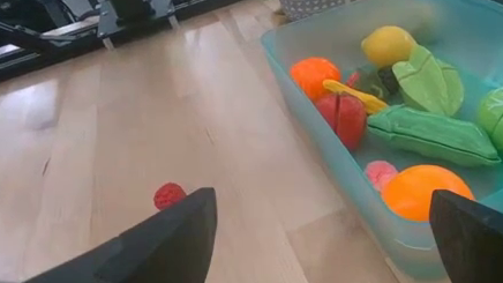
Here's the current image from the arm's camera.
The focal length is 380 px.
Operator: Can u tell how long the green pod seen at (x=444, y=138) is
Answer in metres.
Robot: around 0.093m
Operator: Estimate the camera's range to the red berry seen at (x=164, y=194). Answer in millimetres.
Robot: It's roughly 286mm from the lens.
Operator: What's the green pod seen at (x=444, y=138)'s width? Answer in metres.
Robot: About 0.030m.
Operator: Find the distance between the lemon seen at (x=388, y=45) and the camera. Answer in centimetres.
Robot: It's roughly 35.7cm from the lens.
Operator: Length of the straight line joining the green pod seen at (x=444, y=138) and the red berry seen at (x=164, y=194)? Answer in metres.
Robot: Roughly 0.212m in a straight line.
